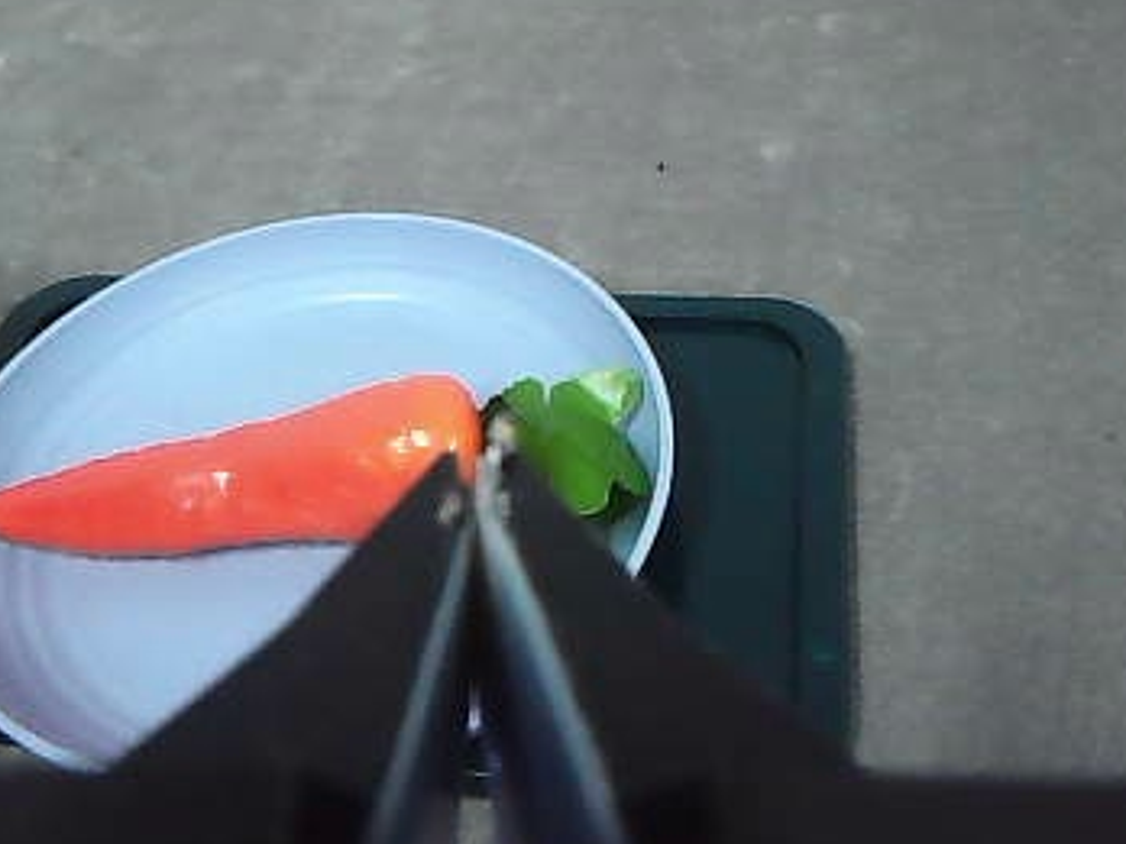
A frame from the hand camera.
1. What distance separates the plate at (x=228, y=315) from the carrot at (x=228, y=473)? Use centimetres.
about 8.7 cm
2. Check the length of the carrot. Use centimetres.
about 12.4 cm
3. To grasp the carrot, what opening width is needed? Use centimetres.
about 3.0 cm
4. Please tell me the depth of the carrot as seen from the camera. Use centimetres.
about 38.1 cm
